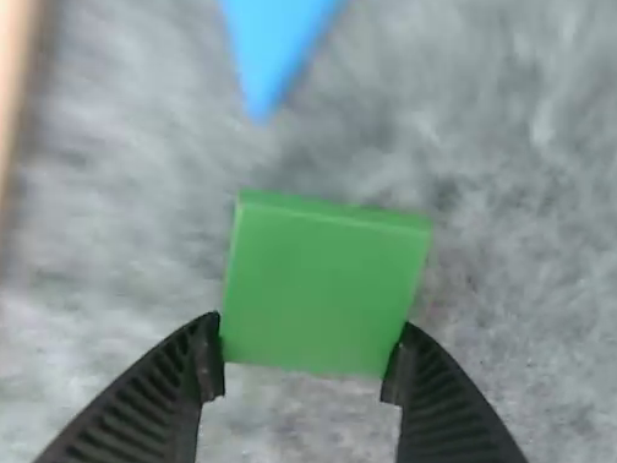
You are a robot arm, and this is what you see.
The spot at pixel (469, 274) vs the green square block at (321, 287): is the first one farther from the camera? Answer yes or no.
yes
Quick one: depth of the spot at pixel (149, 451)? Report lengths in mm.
Estimated at 86 millimetres.
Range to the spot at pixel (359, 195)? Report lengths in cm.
Close to 12.8 centimetres.
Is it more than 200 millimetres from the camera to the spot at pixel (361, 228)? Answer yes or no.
no
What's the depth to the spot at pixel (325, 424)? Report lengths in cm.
That's 15.0 centimetres.
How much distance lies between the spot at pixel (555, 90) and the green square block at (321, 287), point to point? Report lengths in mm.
Somewhere around 64 millimetres.
